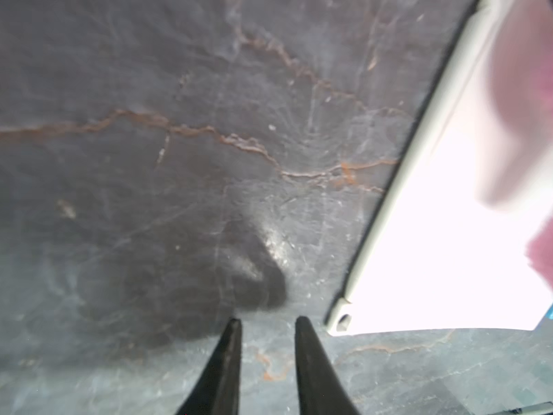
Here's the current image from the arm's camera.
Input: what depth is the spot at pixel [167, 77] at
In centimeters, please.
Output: 6.1 cm
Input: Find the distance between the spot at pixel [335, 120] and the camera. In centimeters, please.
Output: 8.4 cm
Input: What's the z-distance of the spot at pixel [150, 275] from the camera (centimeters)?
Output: 7.9 cm
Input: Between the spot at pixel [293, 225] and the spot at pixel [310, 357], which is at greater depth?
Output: The spot at pixel [293, 225]
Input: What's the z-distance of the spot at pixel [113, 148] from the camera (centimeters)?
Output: 6.3 cm
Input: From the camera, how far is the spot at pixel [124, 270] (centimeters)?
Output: 7.6 cm
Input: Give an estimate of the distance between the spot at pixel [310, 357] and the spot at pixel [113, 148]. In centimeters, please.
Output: 8.2 cm
